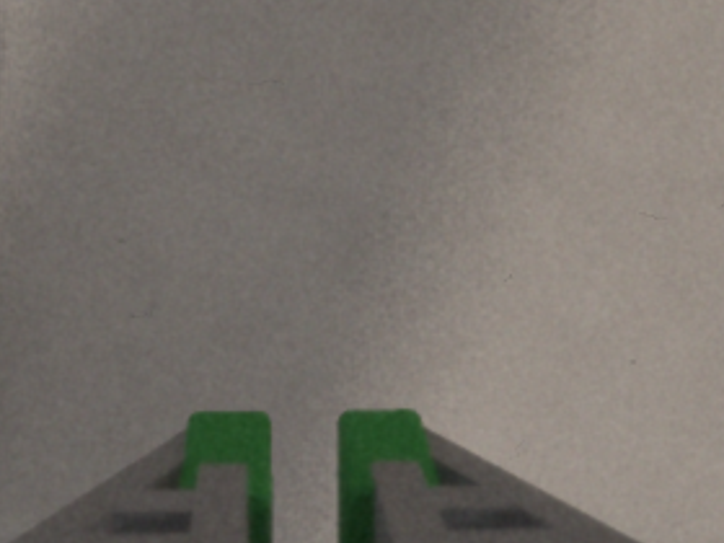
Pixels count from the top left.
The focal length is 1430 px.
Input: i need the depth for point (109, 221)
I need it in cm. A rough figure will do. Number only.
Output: 34
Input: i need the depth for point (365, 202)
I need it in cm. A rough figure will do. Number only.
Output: 34
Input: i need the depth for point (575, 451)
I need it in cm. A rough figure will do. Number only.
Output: 32
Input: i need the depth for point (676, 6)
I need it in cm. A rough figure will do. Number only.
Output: 35
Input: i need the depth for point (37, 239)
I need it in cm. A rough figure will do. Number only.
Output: 33
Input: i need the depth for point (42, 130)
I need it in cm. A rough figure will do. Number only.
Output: 34
